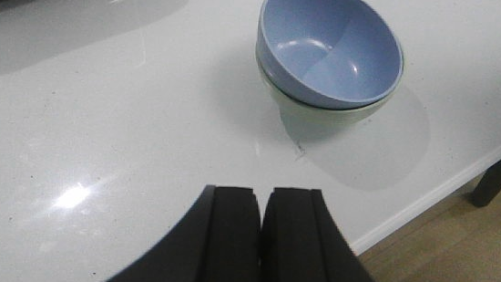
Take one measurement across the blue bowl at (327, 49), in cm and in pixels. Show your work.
Actual span ≈ 13.1 cm
Opposite edges: (258, 32), (403, 61)
Span in pixels = √((403 - 258)² + (61 - 32)²) = 148 px
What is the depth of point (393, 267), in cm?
111.0
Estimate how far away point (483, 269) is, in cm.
111.7
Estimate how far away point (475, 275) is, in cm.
110.7
